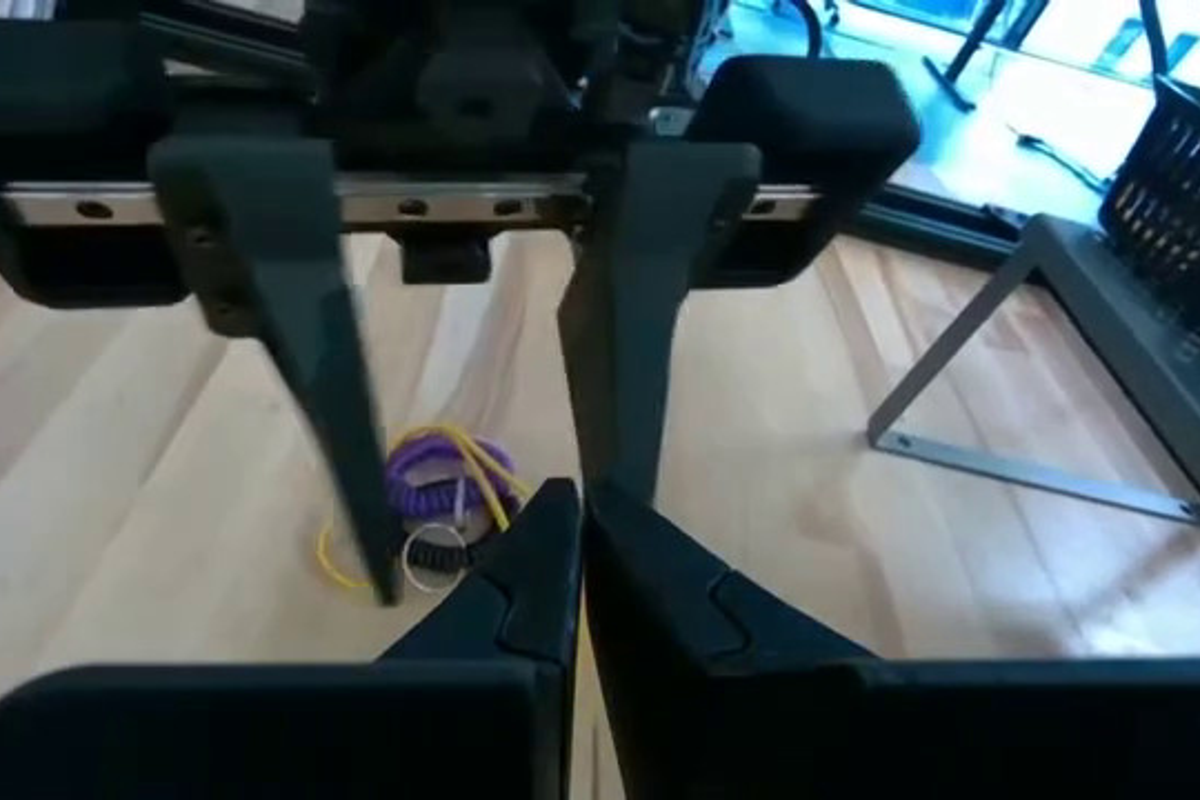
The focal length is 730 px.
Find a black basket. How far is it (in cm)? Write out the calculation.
Position in the image: (1174, 198)
Edges: (1170, 81), (1170, 316)
Span in the image = 316 - 81 = 235 px
Real span: about 8.7 cm
Distance = focal length * real span / span in the image = 730 * 8.7 / 235 = 27.0 cm
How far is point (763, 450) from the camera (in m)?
0.358
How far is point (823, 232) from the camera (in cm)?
17.2
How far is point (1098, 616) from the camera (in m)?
0.331
